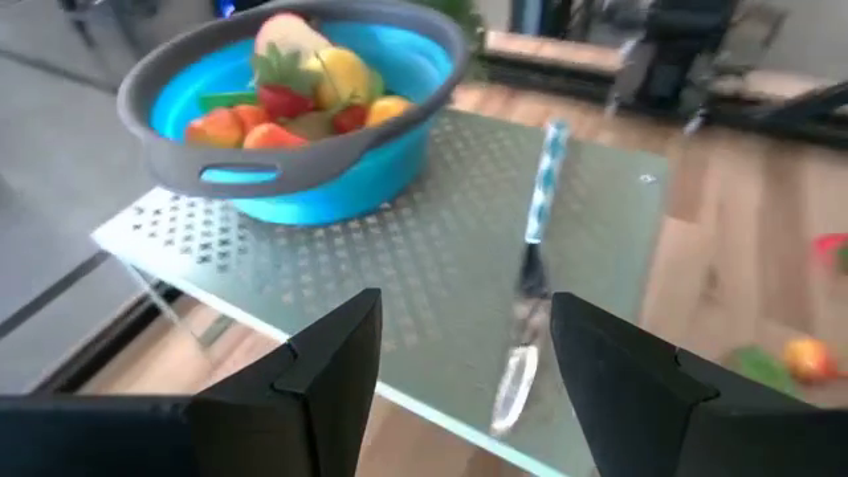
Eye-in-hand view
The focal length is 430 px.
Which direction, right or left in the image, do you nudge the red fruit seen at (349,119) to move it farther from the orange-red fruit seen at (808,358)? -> left
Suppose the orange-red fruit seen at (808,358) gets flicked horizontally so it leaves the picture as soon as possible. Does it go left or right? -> right
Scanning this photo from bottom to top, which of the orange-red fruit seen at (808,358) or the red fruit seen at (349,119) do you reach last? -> the red fruit
